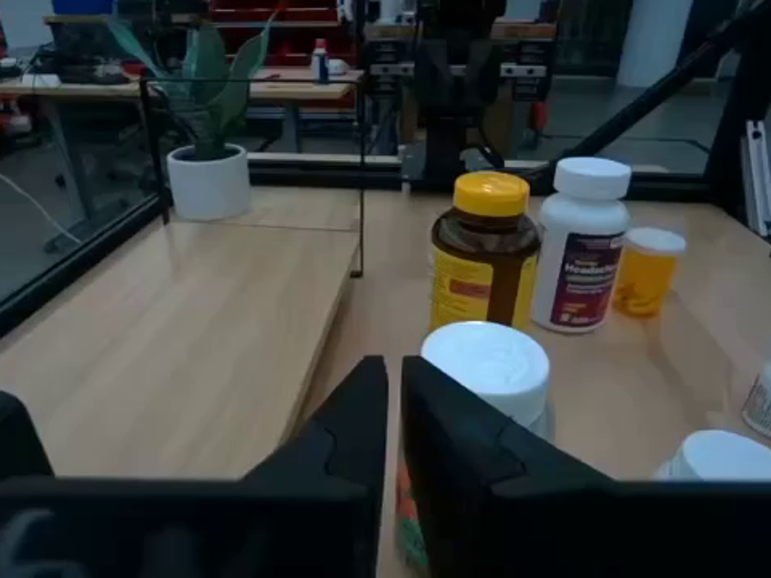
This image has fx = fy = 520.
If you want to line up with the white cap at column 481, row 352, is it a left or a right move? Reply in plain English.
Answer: From the hand's current position, the white cap at column 481, row 352 is to the right.
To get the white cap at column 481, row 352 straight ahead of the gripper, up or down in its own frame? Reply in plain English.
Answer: To aim directly at the white cap at column 481, row 352, the end effector must shift, in its own frame, down.
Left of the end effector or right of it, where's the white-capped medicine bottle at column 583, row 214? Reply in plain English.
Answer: To center on the white-capped medicine bottle at column 583, row 214, the arm must translate right.
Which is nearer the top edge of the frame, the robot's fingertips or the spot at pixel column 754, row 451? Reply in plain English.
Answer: The robot's fingertips are closer to the top edge than the spot at pixel column 754, row 451.
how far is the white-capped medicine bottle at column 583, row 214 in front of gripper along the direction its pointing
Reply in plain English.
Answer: Looking down the gripper's axis, the fingertips are behind the white-capped medicine bottle at column 583, row 214 by 279 millimeters.
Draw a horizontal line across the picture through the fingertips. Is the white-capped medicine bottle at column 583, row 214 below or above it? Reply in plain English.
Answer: The white-capped medicine bottle at column 583, row 214 appears above the fingertips in the picture.
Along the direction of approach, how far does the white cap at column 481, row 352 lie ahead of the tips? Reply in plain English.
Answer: The fingertips would draw level with the white cap at column 481, row 352 after a forward move of 87 millimeters.
